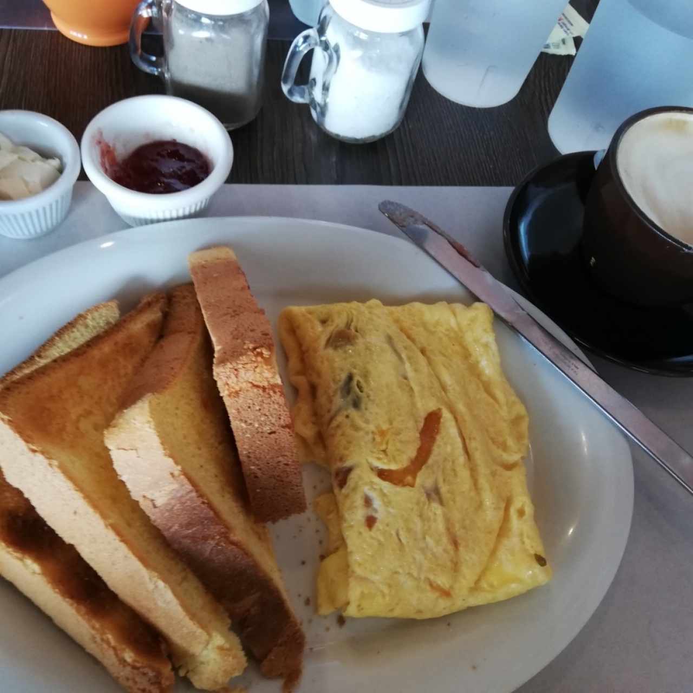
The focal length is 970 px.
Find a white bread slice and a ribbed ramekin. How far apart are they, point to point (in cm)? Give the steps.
White bread slice: pixel (202, 486), depth ~ 32.0 cm
Ribbed ramekin: pixel (152, 128), depth ~ 38.9 cm
Offset in the image plane ~ 13.8 cm
Depth offset = 38.9 - 32.0 = 6.9 cm
Distance = sqrt(offset in the image plane**2 + depth offset**2) = sqrt(13.8**2 + 6.9**2) = 15.4 cm
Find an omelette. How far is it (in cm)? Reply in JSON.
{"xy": [412, 458], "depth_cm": 35.7}
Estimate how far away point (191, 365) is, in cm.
34.7
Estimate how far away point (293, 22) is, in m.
0.493
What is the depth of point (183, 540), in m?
0.320
